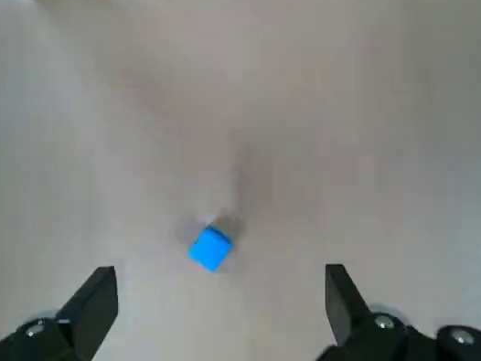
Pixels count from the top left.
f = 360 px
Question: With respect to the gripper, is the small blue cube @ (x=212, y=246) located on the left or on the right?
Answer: left

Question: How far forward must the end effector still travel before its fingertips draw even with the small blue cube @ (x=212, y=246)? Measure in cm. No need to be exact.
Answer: 7cm

